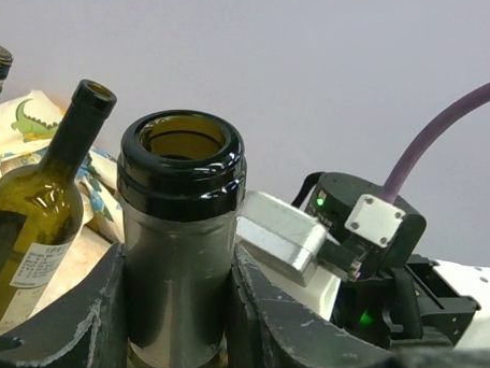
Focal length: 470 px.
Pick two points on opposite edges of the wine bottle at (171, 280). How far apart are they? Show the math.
Actual size: about 2.6 cm
Opposite edges: (124, 280), (228, 280)
Apparent size = 228 - 124 = 104 px
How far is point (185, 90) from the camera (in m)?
0.718
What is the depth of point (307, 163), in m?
0.698
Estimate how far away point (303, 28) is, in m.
0.651
